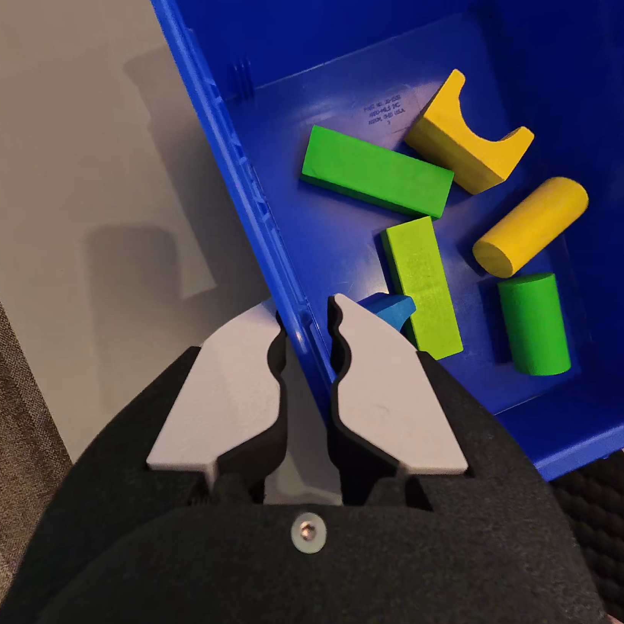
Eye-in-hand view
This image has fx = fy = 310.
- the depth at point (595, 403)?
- Approx. 20.0 cm
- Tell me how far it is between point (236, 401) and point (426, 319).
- Approx. 14.5 cm
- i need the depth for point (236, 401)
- Approx. 7.7 cm
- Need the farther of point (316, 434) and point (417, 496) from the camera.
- Point (316, 434)
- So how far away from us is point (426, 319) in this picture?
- Approx. 18.9 cm
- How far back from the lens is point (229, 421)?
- Approx. 7.1 cm
